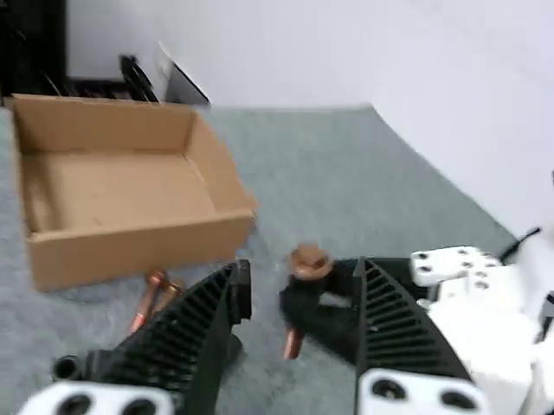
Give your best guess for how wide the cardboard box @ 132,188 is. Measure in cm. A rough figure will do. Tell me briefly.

For the cardboard box @ 132,188, the width is 22 centimeters.

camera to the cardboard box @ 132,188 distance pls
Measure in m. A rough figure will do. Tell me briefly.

The cardboard box @ 132,188 sits 0.45 meters from the camera.

